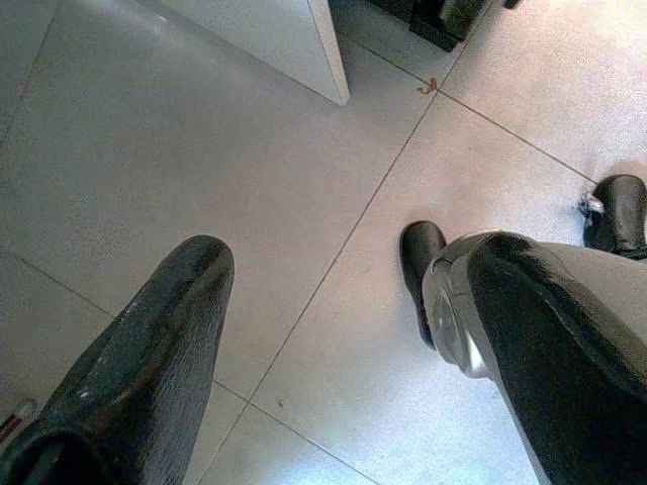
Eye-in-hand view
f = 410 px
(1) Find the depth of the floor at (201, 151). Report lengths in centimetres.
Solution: around 63.5 cm
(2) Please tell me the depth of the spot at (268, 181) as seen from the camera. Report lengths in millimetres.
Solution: around 625 mm
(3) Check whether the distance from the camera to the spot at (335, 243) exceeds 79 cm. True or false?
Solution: false
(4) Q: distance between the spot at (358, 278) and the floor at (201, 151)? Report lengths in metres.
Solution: around 0.310 m
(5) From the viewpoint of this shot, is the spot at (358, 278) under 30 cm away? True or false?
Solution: false
